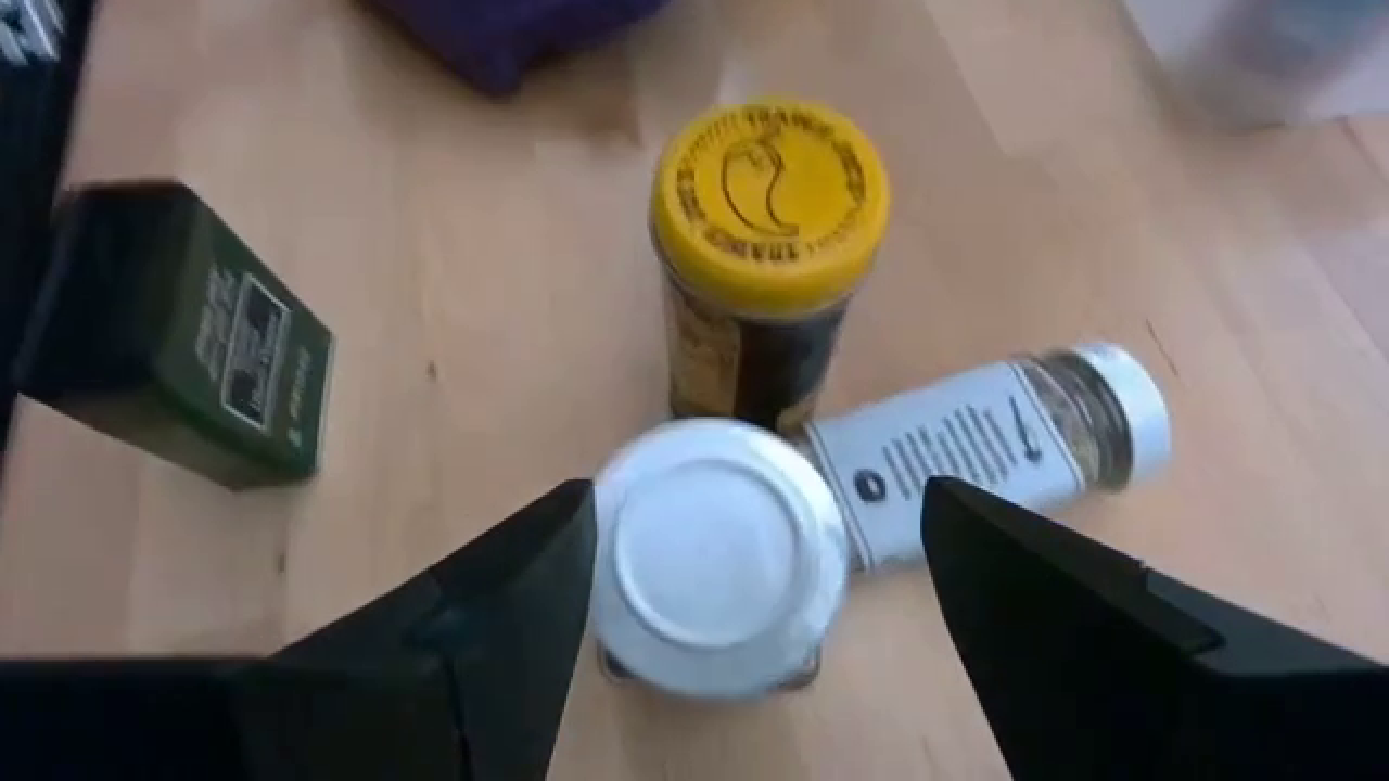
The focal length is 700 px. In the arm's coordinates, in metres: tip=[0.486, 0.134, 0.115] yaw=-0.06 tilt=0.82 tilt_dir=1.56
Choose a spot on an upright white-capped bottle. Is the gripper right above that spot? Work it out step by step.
Upright white-capped bottle: pixel (717, 552)
Going straight down, the gripper lands at: (760, 521)
Error right in the image ≈ -0.007 m
Error up in the image ≈ -0.005 m
Image right, in the arm's axes = (cos(yaw), sin(yaw)) = (cos(-0.06), sin(-0.06)) = (0.998, -0.060)
Image up, in the arm's axes = (-sin(yaw), cos(yaw)) = (0.060, 0.998)
Move = error right × image right + error up × image up = -0.007 × (0.998, -0.060) + (-0.005) × (0.060, 0.998) = (-0.007, -0.005) m
Target = tip + move = (0.486, 0.134) + (-0.007, -0.005) = (0.479, 0.129) m
Distance to move = √((-0.007)² + (-0.005)²) = 0.009 m
Lined up (within 0.02 m)? 0.009 < 0.02, so yes
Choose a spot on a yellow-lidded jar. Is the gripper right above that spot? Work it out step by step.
Yellow-lidded jar: pixel (773, 239)
Going straight down, the gripper lands at: (760, 521)
Error right in the image ≈ 0.005 m
Error up in the image ≈ 0.055 m
Image right, in the arm's axes = (cos(yaw), sin(yaw)) = (cos(-0.06), sin(-0.06)) = (0.998, -0.060)
Image up, in the arm's axes = (-sin(yaw), cos(yaw)) = (0.060, 0.998)
Move = error right × image right + error up × image up = 0.005 × (0.998, -0.060) + 0.055 × (0.060, 0.998) = (0.008, 0.055) m
Target = tip + move = (0.486, 0.134) + (0.008, 0.055) = (0.494, 0.189) m
Distance to move = √(0.008² + 0.055²) = 0.056 m
Lined up (within 0.02 m)? 0.056 ≥ 0.02, so no
